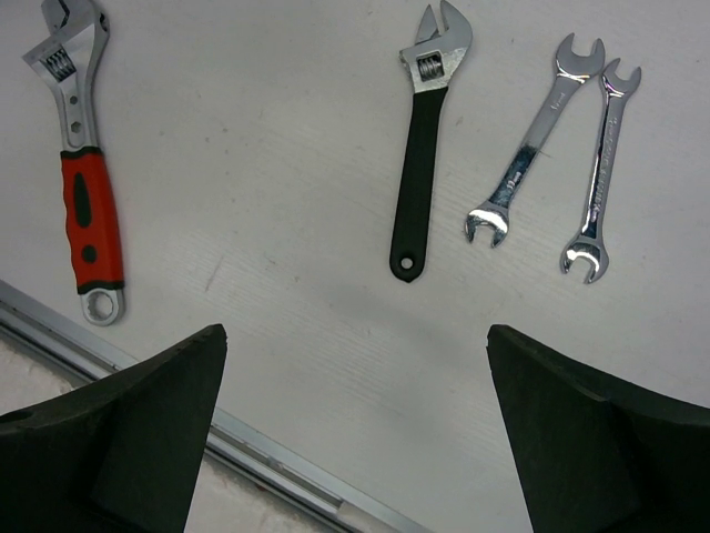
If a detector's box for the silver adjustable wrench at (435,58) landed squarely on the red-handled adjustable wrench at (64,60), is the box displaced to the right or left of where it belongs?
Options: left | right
left
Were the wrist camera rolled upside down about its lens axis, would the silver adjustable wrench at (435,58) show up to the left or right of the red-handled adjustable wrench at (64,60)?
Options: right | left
left
